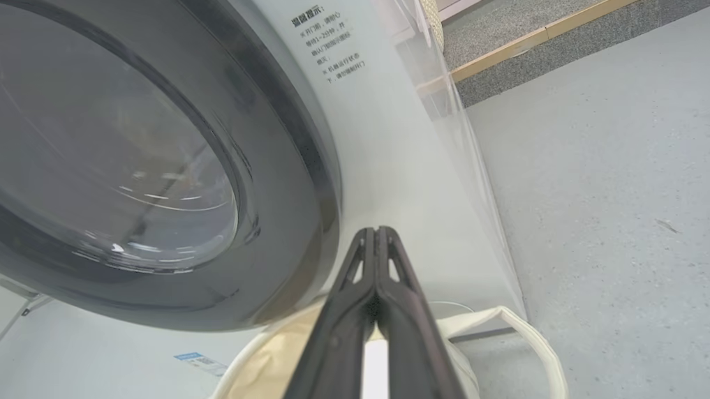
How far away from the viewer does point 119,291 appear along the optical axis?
17.54 inches

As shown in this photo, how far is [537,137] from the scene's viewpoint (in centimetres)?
73.3

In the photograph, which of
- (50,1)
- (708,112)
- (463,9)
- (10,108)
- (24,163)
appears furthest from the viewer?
(463,9)

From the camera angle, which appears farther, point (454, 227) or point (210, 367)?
point (210, 367)

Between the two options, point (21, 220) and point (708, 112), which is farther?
point (708, 112)

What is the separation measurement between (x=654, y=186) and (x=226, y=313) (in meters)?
0.667

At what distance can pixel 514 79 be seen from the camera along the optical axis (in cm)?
88.0

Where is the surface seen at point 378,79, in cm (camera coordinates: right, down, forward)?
(1.6, -8.2, 23.6)

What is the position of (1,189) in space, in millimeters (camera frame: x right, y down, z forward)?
(-390, -11, 387)

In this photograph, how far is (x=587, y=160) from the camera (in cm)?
62.7

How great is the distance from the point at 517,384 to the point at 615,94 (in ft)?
2.080

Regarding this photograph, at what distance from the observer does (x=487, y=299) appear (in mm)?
423

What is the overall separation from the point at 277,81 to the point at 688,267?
1.850 feet

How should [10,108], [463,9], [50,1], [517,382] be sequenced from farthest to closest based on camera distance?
[463,9] → [517,382] → [10,108] → [50,1]

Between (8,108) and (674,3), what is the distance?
3.908ft

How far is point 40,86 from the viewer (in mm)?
308

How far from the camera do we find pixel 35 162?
38.4 cm

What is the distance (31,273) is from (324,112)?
0.436m

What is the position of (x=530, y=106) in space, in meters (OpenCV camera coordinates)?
(0.430, -0.229, 0.816)

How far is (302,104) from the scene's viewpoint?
223 millimetres

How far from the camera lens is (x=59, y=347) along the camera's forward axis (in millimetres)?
1421

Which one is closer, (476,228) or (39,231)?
(476,228)

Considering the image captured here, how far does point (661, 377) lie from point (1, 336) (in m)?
2.740
